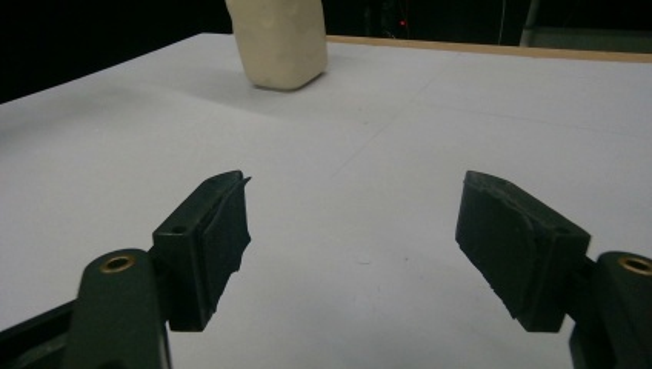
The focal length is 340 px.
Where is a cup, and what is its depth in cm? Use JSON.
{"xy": [279, 42], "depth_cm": 33.1}
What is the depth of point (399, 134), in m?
0.271
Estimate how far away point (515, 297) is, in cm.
7.6
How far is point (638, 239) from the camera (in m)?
0.165
